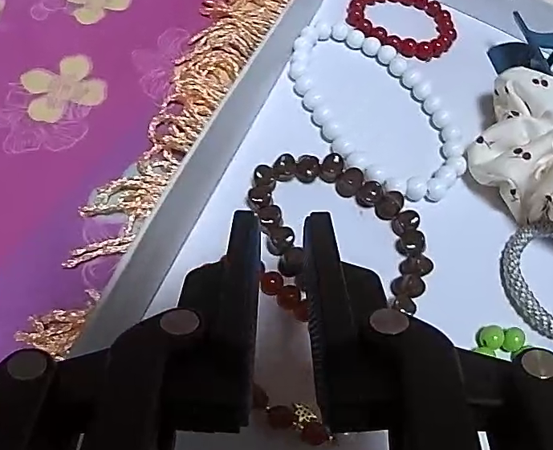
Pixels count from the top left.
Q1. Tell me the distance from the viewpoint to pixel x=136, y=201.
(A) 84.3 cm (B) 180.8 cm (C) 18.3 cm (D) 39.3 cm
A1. C

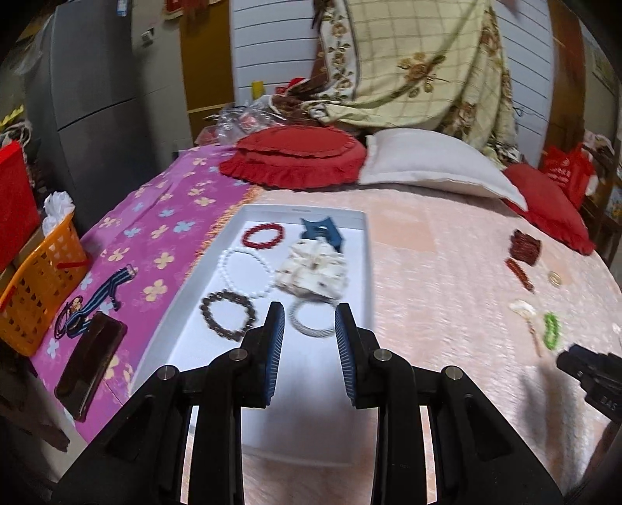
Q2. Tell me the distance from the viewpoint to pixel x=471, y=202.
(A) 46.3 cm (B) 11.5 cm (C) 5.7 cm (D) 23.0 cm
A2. A

